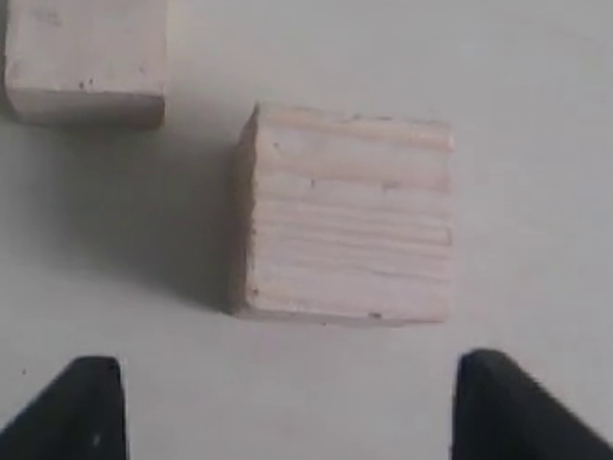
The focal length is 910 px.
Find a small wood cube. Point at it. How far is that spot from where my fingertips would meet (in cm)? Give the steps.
Where the fingertips would meet: pixel (290, 425), depth: about 12.0 cm
Small wood cube: pixel (345, 232), depth: about 21.8 cm
Forward = object depth - fingertip depth = 21.8 - 12.0 = 9.8 cm
Right of the fingertips: about 1.4 cm
Down from the fingertips: about -1.8 cm
Straight-line distance = sqrt(forward^2 + right^2 + down^2) = sqrt(9.8^2 + 1.4^2 + (-1.8)^2) = 10.1 cm
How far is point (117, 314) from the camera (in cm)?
25.7
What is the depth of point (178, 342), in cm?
25.8
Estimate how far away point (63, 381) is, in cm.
10.8
